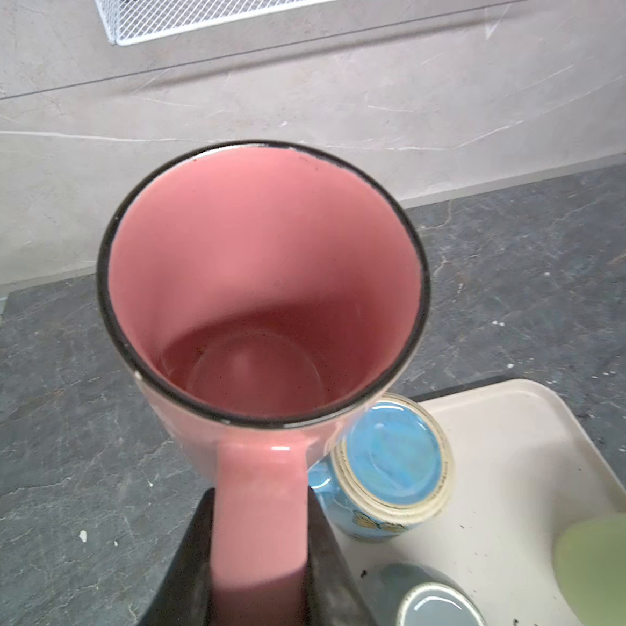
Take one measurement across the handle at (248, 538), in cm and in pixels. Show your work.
Physical size ≈ 1.8 cm
Opposite edges: (212, 538), (306, 540)
Apparent size = √((306 - 212)² + (540 - 538)²) = 94 px
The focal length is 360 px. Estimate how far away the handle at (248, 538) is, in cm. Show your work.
Distance = focal length · physical size / apparent size = 360 · 1.8 / 94 = 6.9 cm
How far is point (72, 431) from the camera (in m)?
0.403
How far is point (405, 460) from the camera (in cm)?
24.5
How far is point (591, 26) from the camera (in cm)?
44.9
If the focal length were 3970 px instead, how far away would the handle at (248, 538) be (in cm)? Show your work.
Distance = focal length · physical size / apparent size = 3970 · 1.8 / 94 = 76.0 cm
